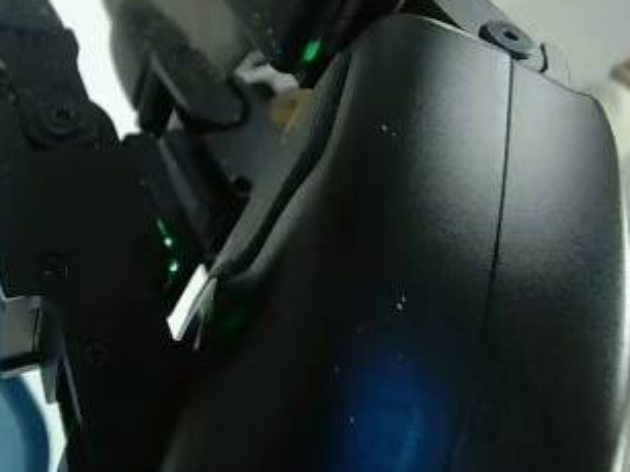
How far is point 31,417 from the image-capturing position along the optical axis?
297 mm

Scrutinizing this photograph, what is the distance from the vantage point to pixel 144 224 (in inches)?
3.12

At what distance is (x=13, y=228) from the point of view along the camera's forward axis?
0.07m

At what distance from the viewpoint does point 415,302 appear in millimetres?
60

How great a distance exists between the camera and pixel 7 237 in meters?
0.07

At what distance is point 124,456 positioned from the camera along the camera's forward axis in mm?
64

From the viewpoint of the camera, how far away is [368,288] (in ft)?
0.19

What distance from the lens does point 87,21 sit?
0.45 metres

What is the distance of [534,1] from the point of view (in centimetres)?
328.7
